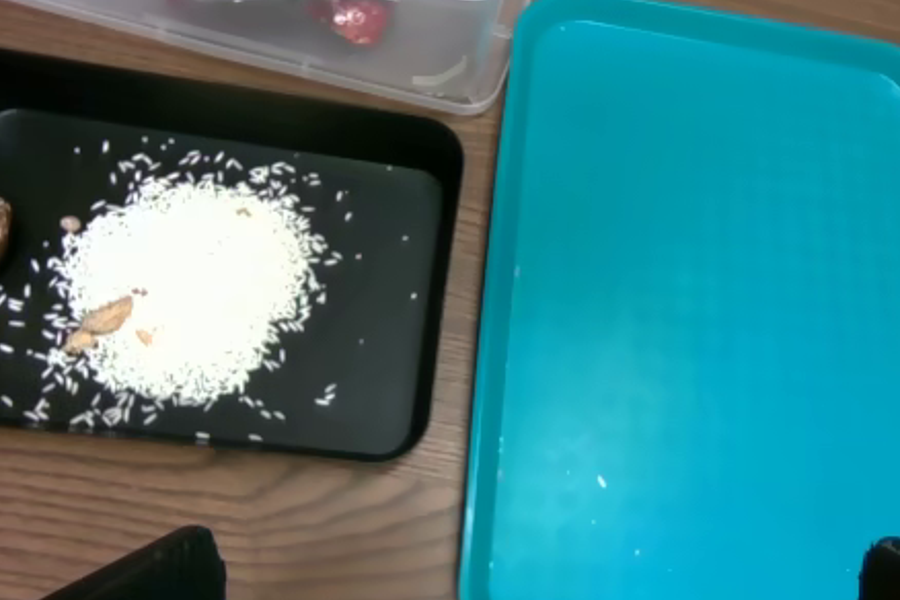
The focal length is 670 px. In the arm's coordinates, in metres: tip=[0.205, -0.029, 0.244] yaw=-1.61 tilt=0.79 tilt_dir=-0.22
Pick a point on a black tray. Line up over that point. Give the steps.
Black tray: pixel (46, 103)
Where the gripper would land: (448, 552)
Gap right in the picture ≈ -0.229 m
Gap up in the picture ≈ 0.227 m
Picture right, in the arm's axes = (cos(yaw), sin(yaw)) = (cos(-1.61), sin(-1.61)) = (-0.039, -0.999)
Picture up, in the arm's axes = (-sin(yaw), cos(yaw)) = (0.999, -0.039)
Move = gap right × picture right + gap up × picture up = -0.229 × (-0.039, -0.999) + 0.227 × (0.999, -0.039) = (0.236, 0.220) m
Target = tip + move = (0.205, -0.029) + (0.236, 0.220) = (0.441, 0.191) m
Distance to move = √(0.236² + 0.220²) = 0.323 m
Lined up already (within 0.02 m)? 0.323 ≥ 0.02, so no
